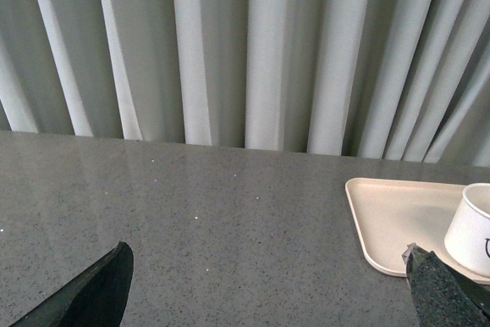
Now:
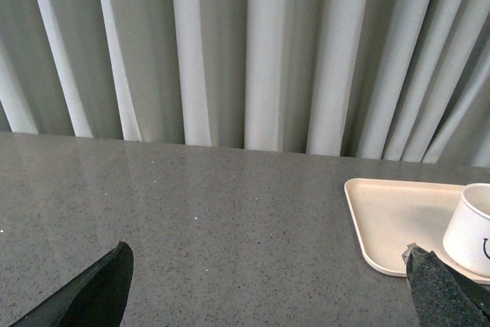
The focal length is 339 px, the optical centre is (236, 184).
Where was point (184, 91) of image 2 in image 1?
[185, 90]
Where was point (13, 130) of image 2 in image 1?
[13, 129]
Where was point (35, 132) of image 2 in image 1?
[35, 131]
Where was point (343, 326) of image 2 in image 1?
[344, 326]
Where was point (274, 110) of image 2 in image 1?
[275, 109]
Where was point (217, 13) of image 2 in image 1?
[218, 12]
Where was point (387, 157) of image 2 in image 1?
[388, 157]
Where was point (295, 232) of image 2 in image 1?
[296, 232]
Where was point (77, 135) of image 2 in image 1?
[77, 134]
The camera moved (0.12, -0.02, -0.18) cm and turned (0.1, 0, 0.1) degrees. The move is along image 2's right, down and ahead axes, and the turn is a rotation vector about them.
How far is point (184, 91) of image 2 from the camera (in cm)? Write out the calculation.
In image 1: (185, 90)
Lens distortion: small
Without the rotation = (185, 90) rotated by (-0.1, 0, -0.1) degrees = (185, 91)
Parallax in x = 185 - 184 = 1 px, too small to triangulate
Depth ≈ 65.6 cm
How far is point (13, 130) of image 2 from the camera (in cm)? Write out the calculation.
In image 1: (13, 129)
Lens distortion: small
Without the rotation = (13, 129) rotated by (-0.1, 0, -0.1) degrees = (13, 130)
Parallax in x = 13 - 13 = 0 px, too small to triangulate
Depth ≈ 76.4 cm
